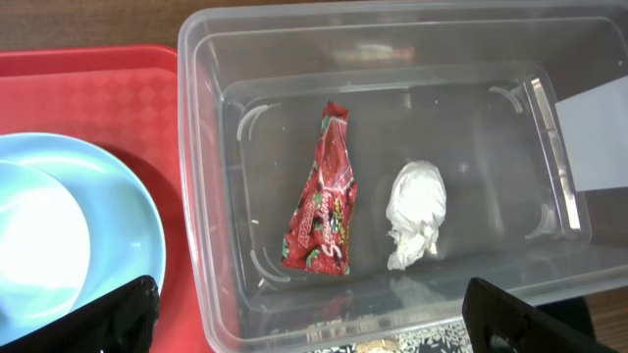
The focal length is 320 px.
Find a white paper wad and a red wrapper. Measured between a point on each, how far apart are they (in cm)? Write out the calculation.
White paper wad: at (417, 212), depth ≈ 24.1 cm
Red wrapper: at (324, 196), depth ≈ 25.3 cm
Difference across the image ≈ 7.1 cm
Depth difference = 25.3 − 24.1 = 1.2 cm
Distance = √(difference across the image² + depth difference²) = √(7.1² + 1.2²) = 7.2 cm
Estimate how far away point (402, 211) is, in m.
0.245
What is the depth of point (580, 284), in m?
0.195
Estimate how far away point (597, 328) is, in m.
0.281
